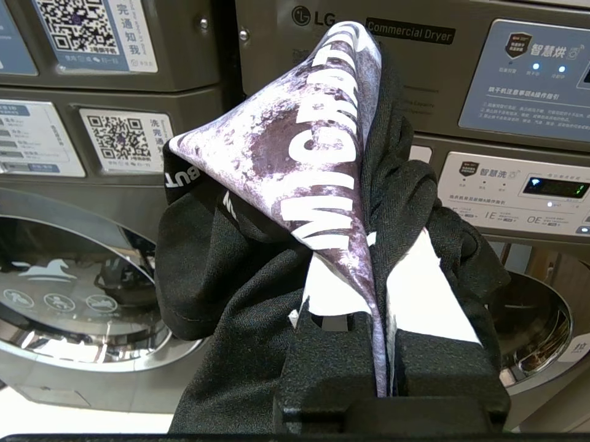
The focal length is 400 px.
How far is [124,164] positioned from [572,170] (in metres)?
0.524

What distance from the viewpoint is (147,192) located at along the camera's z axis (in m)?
0.555

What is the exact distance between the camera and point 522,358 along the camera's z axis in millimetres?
762

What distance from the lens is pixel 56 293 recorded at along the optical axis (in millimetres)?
764

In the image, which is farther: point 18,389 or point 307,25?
point 18,389

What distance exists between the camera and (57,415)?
1.194m

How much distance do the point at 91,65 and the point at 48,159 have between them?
15.1cm

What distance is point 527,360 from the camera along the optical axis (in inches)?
29.84

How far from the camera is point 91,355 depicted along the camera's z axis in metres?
0.906

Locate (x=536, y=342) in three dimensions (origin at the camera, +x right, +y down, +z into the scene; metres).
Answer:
(0.463, 0.234, 0.727)

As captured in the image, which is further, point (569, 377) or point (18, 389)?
point (18, 389)

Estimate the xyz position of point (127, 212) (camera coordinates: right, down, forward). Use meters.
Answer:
(-0.231, -0.013, 0.584)

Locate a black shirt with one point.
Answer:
(233, 277)

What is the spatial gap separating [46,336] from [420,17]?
93.7 cm

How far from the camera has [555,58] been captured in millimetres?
327

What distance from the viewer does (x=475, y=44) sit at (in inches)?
13.05

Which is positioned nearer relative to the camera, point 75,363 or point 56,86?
point 56,86

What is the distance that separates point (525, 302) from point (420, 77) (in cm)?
47.5
